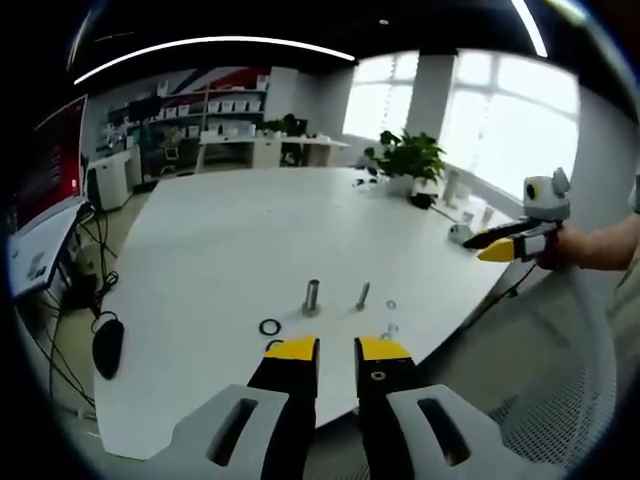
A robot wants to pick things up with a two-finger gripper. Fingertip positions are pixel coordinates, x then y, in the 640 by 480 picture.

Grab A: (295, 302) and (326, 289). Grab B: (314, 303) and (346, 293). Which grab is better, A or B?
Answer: A

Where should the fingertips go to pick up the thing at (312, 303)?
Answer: [[300, 294], [323, 298]]

